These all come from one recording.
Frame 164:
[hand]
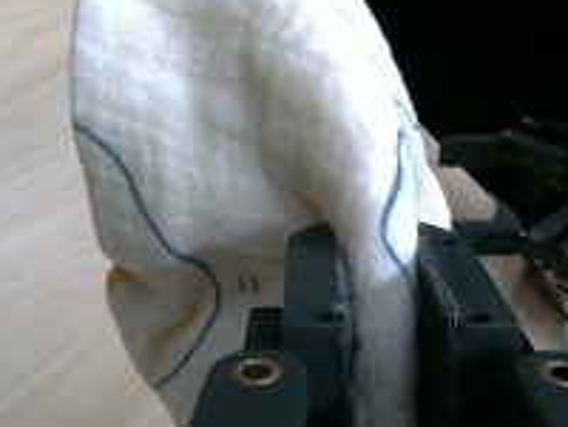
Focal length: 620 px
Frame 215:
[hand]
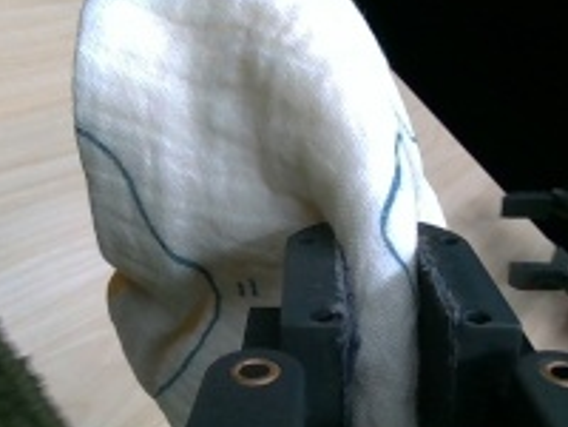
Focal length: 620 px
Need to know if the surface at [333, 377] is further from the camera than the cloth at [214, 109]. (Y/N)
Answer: N
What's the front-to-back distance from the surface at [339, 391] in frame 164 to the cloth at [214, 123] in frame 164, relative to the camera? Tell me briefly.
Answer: Looks like 2.8 cm.
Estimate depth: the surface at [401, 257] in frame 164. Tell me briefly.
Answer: 9.1 cm or so.
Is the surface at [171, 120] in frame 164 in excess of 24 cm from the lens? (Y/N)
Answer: N
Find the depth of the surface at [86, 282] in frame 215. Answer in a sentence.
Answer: The depth is 32.9 cm.
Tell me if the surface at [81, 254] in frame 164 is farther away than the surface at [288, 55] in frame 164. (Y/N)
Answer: Y
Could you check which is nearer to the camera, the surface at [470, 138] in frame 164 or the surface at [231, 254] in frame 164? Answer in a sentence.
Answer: The surface at [231, 254] in frame 164 is in front.
